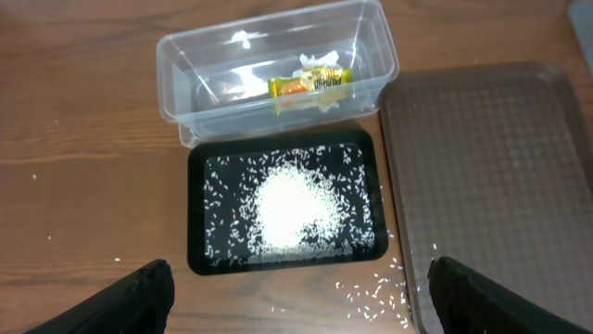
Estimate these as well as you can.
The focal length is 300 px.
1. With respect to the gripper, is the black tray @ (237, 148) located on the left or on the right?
Left
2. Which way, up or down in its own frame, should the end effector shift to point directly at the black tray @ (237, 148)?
Down
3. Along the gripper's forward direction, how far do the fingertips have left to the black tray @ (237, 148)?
0.355 meters
